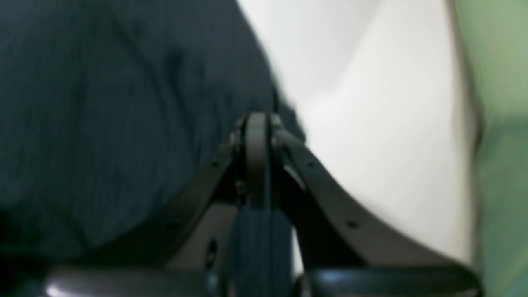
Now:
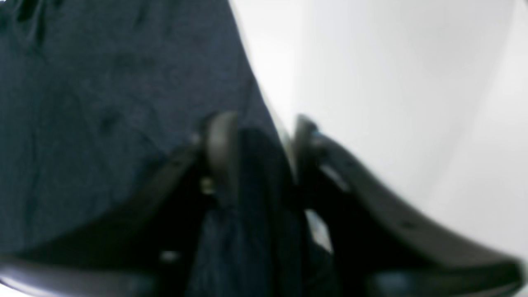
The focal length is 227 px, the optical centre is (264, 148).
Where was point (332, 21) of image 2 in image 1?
out of view
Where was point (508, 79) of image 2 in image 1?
[381, 18]
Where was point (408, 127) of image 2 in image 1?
[328, 44]
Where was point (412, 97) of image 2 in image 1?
[330, 28]
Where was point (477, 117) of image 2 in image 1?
[365, 38]
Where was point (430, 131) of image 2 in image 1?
[340, 46]
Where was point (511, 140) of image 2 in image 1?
[383, 49]
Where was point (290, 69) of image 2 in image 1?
[259, 14]
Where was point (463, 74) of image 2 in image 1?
[357, 15]
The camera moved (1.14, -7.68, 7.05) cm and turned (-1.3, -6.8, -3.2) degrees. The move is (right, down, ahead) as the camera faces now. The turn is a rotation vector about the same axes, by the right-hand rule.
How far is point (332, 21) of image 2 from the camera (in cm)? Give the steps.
Same point in image 1: out of view, so can't triangulate
Depth by eye ≈ 11.9 cm
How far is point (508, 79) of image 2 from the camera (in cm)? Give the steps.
Same point in image 1: (381, 18)
Lens distortion: too large to triangulate
Depth by eye ≈ 10.6 cm
